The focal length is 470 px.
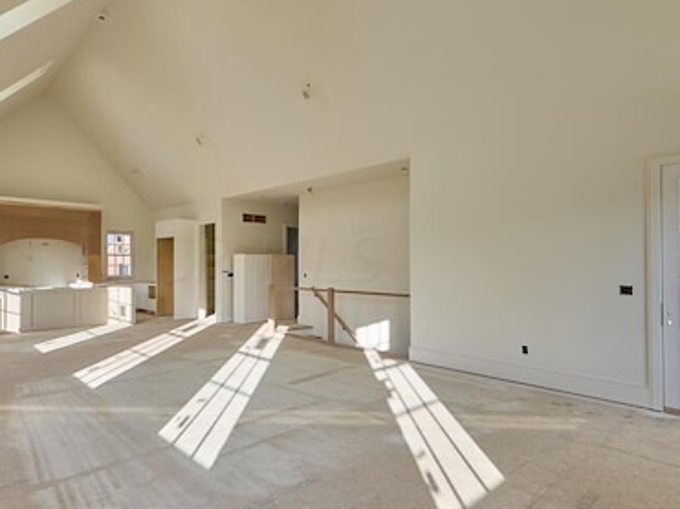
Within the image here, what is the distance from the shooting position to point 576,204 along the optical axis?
4.99 metres

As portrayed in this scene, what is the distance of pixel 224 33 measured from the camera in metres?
5.78

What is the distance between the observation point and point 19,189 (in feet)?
30.1

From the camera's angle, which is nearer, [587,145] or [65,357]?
[587,145]

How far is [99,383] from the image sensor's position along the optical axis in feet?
15.5

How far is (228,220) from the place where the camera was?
31.4ft

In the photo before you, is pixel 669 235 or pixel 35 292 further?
pixel 35 292

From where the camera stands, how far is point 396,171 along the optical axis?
7.10 m

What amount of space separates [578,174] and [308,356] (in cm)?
382

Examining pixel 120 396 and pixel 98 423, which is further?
pixel 120 396

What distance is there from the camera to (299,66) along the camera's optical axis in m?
5.73

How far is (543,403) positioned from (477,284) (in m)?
1.48

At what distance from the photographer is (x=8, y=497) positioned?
7.81ft

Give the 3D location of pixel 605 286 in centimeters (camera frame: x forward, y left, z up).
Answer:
(482, -239, -30)

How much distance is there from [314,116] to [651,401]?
474 cm

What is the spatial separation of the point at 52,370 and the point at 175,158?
5219mm

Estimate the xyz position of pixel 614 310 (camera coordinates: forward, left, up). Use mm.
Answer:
(4777, -2448, -515)

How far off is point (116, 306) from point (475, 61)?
7792 mm

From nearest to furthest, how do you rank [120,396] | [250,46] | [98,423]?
[98,423] < [120,396] < [250,46]

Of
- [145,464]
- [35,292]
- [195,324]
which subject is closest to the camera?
[145,464]

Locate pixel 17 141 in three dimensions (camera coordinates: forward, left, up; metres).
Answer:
(9.18, 7.02, 2.45)

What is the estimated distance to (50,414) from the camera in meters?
3.72

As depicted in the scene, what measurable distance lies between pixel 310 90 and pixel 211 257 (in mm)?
5478
